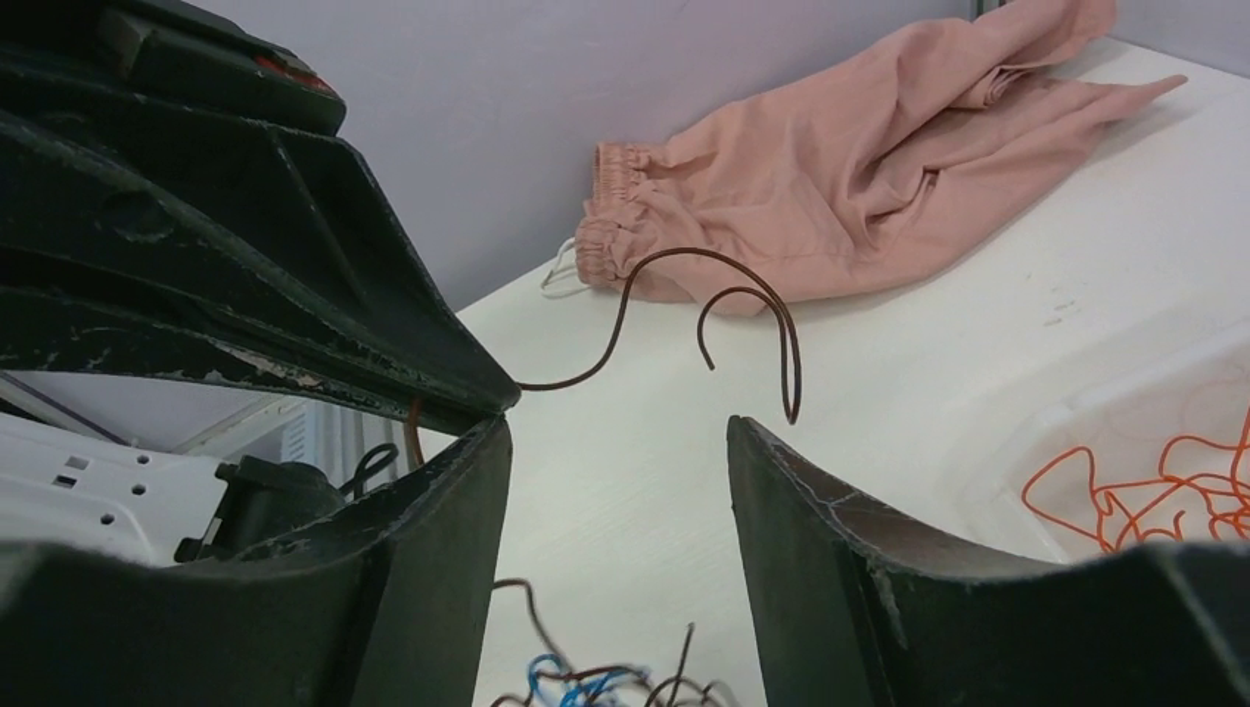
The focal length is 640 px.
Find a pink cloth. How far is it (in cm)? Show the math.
Location: (848, 177)
Edges: (583, 280), (1093, 84)
Size in pixels = √((1093 − 583)² + (280 − 84)²) = 546 px
Real size ≈ 43.5 cm
Distance from the camera = focal length × real size / size in pixels = 640 × 43.5 / 546 = 51.0 cm
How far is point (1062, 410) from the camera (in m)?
0.291
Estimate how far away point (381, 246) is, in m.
0.155
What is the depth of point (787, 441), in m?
0.421
